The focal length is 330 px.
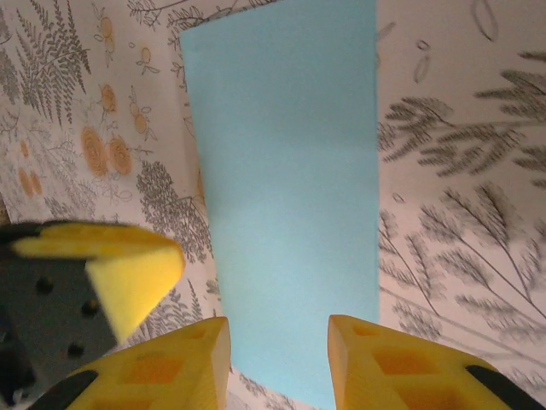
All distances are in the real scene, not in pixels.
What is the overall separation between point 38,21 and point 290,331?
0.974 ft

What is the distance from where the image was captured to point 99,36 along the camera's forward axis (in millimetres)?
211

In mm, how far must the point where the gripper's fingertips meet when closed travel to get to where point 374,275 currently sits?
59

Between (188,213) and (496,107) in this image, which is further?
(188,213)

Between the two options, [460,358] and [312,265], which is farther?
[312,265]

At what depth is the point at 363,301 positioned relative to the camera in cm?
14.4

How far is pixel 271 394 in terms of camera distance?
208 millimetres

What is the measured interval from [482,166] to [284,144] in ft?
0.25

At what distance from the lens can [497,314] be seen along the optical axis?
0.364 ft

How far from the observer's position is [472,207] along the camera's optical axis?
0.11 m

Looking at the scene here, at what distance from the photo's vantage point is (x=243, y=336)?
0.21m

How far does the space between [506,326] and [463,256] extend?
27mm

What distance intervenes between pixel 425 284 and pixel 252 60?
0.11 metres

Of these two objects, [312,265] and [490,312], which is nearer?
[490,312]

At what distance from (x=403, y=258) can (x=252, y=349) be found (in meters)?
0.12

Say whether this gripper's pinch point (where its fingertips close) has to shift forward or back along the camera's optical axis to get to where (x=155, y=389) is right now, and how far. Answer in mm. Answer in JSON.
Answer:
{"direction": "back", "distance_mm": 35}

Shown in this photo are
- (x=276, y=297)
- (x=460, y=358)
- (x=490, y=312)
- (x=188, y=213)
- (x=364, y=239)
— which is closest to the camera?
(x=460, y=358)

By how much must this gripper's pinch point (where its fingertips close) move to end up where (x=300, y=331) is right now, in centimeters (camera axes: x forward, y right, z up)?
(8.1, 1.2, -3.1)

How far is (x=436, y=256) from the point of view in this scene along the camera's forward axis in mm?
118

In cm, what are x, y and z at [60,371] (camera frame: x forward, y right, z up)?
(12.5, -8.1, -6.3)

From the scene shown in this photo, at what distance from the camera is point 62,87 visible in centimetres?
26.6

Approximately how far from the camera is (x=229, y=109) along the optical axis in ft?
0.52

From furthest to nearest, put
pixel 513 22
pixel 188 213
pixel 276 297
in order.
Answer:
pixel 188 213 > pixel 276 297 > pixel 513 22

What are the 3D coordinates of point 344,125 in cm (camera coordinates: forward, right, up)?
(12.6, 2.6, 3.0)

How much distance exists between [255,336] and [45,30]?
276 mm

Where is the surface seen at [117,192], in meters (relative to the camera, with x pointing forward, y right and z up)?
(0.259, -0.123, 0.009)

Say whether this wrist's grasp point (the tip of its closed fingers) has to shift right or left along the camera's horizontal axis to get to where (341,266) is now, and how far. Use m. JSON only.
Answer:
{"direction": "right", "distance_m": 0.028}
